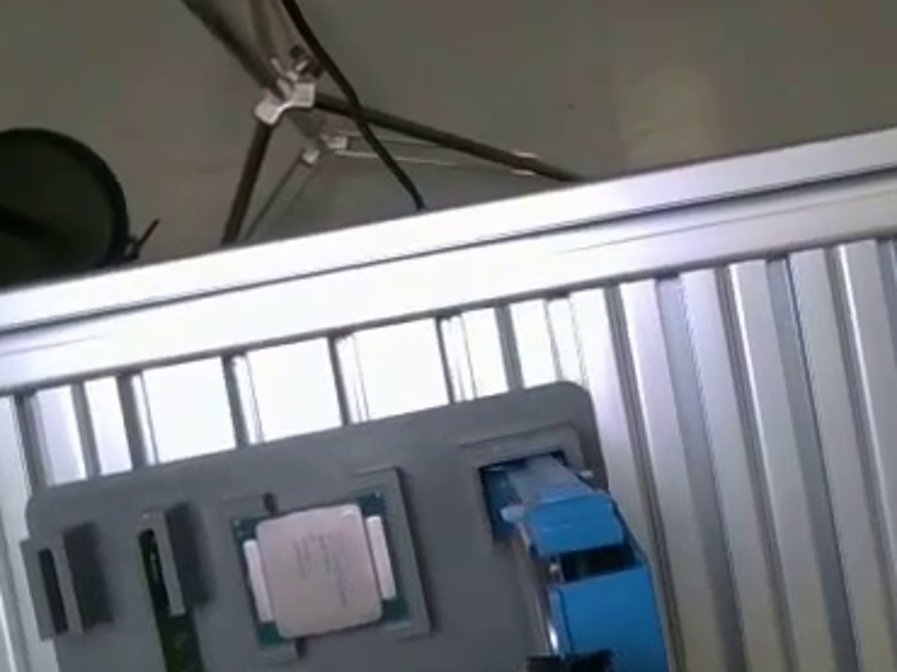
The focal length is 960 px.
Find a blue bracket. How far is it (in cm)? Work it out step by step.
Location: (546, 508)
Endpoints: (548, 598), (637, 548)
Span in the image = sqrt((637 - 548)^2 + (598 - 548)^2) = 102 px
True span ≈ 2.1 cm
Distance = focal length * true span / span in the image = 960 * 2.1 / 102 = 19.8 cm
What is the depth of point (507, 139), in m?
1.13
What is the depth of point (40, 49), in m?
1.14
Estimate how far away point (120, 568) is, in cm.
33.2
